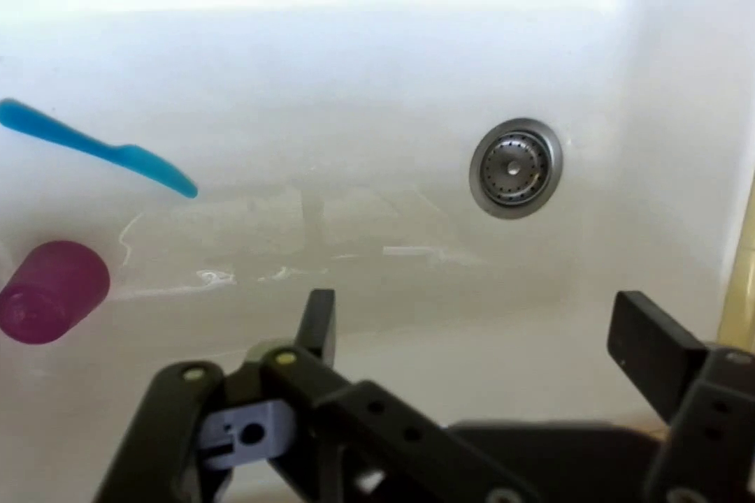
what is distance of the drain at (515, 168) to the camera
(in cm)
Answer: The camera is 57.6 cm from the drain at (515, 168).
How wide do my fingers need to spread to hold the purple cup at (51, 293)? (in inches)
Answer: Roughly 2.7 in.
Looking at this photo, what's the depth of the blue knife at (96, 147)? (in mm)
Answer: 467 mm or so.
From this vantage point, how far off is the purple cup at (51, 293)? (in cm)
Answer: Depth: 42.5 cm.
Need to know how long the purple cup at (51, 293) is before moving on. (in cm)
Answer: It measures roughly 10.3 cm.
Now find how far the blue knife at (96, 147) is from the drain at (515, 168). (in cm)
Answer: Close to 42.5 cm.
